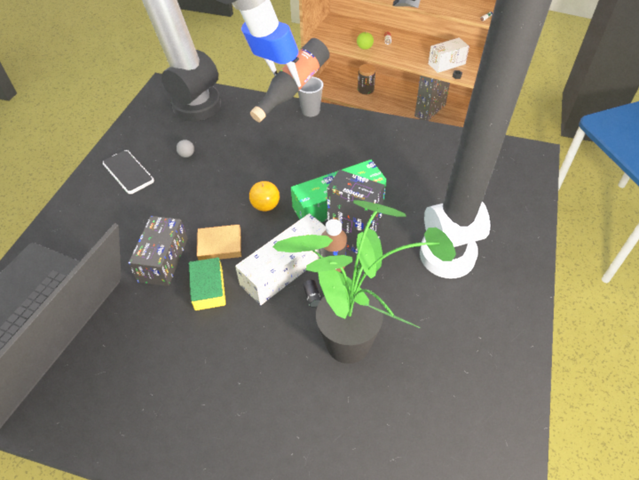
How far does the camera sit from the bottle at (287, 81)?
=> Close to 1.20 m.
depth of the ball at (185, 148)
=> Close to 1.35 m.
How much larger is the depth of the spot at pixel (214, 68) than that of the spot at pixel (509, 73)?
=> The gap is 0.66 m.
Is the spot at pixel (332, 148) in front of the battery at (311, 292), as seen from the camera? Answer yes or no.
=> No.
I want to know how far the sponge at (206, 284) is from the camera.
=> Estimated at 1.10 m.
What's the front-to-back distance from the spot at pixel (77, 332) to the spot at pixel (588, 396), relative to the camera?
=> The gap is 0.68 m.
Determine whether the spot at pixel (225, 104) or the spot at pixel (73, 340) is closer to the camera.
=> The spot at pixel (73, 340).
